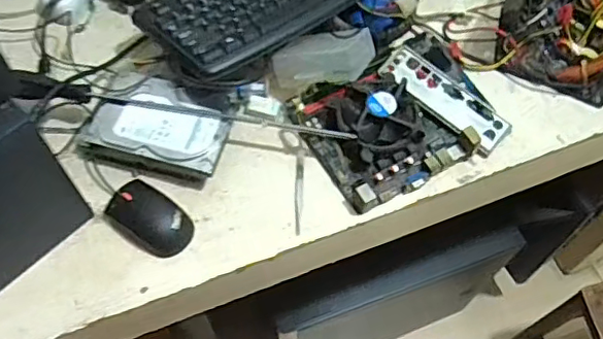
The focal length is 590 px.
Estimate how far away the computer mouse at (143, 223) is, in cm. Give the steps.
Opposite edges: (115, 191), (186, 247)
True span parallel to the image plane ≈ 9.7 cm
Span in the image = sqrt((186 - 115)^2 + (247 - 191)^2) = 90 px
Depth = focal length * true span / span in the image = 590 * 9.7 / 90 = 63.6 cm
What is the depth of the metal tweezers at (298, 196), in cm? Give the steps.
Opposite edges: (300, 146), (297, 235)
True span parallel to the image plane ≈ 10.1 cm
Span in the image = sqrt((300 - 297)^2 + (235 - 146)^2) = 89 px
Depth = focal length * true span / span in the image = 590 * 10.1 / 89 = 67.0 cm
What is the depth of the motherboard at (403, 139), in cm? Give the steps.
Opposite edges: (317, 160), (473, 86)
True span parallel to the image plane ≈ 19.8 cm
Span in the image = sqrt((473 - 317)^2 + (160 - 86)^2) = 173 px
Depth = focal length * true span / span in the image = 590 * 19.8 / 173 = 67.5 cm
